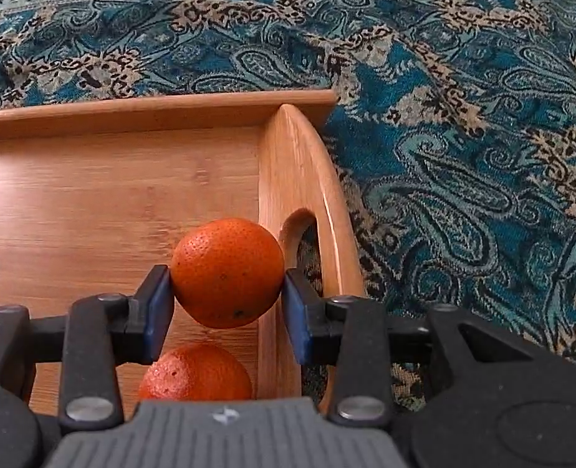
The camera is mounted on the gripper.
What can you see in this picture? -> Two orange fruits, a wooden tray with a handle, a patterned cloth and a black gripper.
distance from camera to the surface at x=399, y=296? -> 19.7 cm
Using depth, how far is the surface at x=138, y=223 from the orange at x=227, y=273? -> 10.2 cm
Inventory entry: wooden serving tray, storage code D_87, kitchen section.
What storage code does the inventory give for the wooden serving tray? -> The storage code for the tray is D_87.
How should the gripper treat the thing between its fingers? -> Hold it gently, without squeezing hard.
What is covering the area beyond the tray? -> A teal paisley-patterned fabric.
